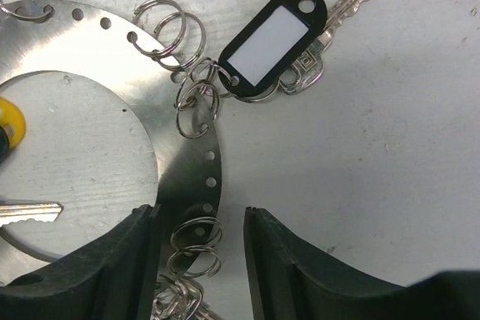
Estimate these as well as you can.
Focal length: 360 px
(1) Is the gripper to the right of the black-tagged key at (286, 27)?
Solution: No.
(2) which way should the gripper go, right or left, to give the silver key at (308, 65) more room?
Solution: Left.
